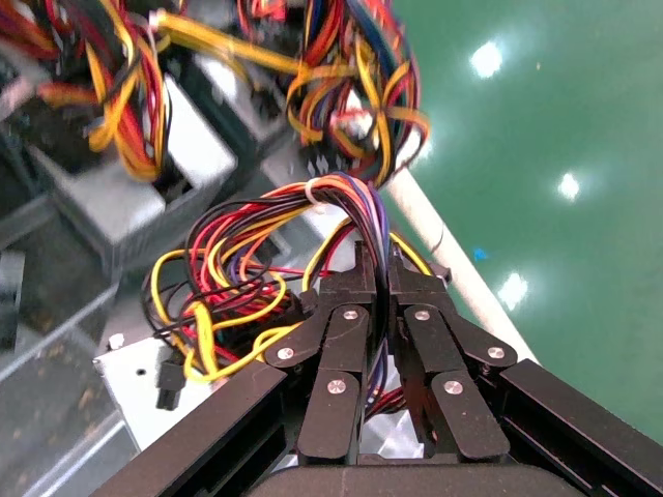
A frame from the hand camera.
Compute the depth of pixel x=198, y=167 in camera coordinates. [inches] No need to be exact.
Roughly 10 inches.
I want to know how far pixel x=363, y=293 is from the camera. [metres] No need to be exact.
Pixel x=363, y=293 sits about 0.13 metres away.
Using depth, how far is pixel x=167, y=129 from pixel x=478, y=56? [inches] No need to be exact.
73 inches or so.
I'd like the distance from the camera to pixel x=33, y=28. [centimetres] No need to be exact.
I'd estimate 21 centimetres.
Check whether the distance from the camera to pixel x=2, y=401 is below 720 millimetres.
Yes.
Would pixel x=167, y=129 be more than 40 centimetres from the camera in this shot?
No.
